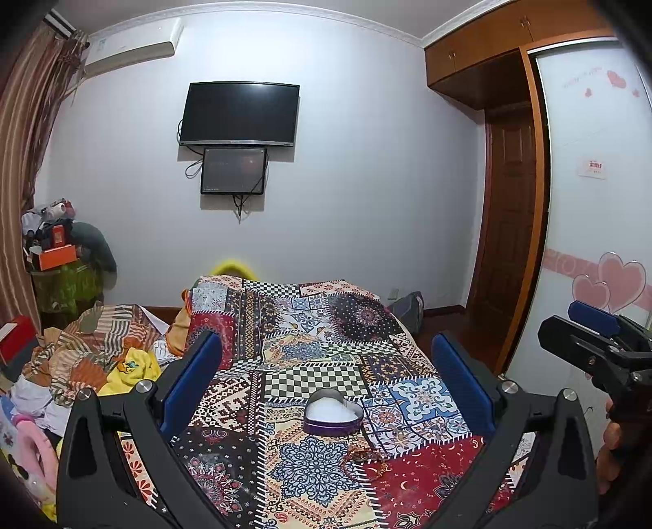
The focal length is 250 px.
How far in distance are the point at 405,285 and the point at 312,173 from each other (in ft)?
3.823

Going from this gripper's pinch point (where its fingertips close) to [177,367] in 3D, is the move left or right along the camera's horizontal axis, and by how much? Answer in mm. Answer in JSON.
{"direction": "left", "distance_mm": 56}

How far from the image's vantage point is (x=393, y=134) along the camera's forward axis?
1.653 meters

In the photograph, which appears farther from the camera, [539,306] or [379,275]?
[379,275]

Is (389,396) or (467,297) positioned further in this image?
(467,297)

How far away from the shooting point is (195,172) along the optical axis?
4.464ft

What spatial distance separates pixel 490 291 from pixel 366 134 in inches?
65.42

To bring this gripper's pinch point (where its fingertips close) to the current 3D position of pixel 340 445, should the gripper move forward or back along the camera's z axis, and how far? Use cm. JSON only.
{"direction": "forward", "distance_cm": 17.9}

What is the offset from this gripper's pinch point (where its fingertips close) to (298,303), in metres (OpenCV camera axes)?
(-0.114, 0.129, 0.846)

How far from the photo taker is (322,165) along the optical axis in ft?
5.180

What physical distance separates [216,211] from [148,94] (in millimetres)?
1056

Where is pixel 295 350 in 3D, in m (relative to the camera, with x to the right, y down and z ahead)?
(-0.088, 0.243, 0.656)

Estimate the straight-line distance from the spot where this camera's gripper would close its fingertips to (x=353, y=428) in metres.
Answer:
0.315

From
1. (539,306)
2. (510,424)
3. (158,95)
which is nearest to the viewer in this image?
(510,424)

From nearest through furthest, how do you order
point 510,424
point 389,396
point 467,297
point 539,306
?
point 510,424
point 389,396
point 539,306
point 467,297

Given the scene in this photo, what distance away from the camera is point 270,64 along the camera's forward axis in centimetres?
128.7

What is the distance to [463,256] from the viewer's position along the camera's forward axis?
6.976 ft

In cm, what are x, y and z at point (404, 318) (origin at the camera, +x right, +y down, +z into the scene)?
(54.2, 39.5, 167.4)

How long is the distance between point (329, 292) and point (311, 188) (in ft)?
2.797

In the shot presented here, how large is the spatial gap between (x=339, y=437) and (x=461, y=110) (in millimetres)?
2524

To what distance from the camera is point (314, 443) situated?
31.1cm

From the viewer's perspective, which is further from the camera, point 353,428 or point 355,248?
point 355,248

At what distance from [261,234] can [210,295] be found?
33.82 inches

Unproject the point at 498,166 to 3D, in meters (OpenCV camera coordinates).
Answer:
(1.518, -0.851, 1.720)

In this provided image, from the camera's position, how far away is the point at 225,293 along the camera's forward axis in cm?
81.0

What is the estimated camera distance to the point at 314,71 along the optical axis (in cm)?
138.1

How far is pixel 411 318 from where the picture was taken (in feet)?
5.548
